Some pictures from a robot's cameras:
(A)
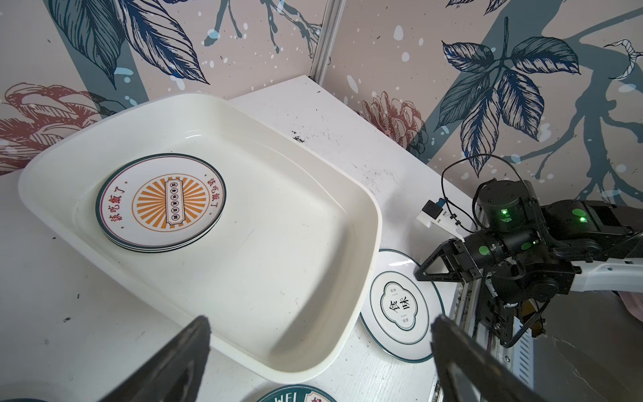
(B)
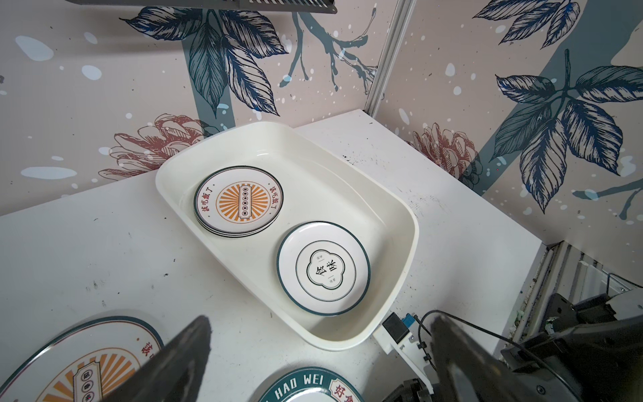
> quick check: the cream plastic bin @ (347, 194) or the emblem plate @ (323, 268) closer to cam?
the emblem plate
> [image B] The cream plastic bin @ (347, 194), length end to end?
18.6 inches
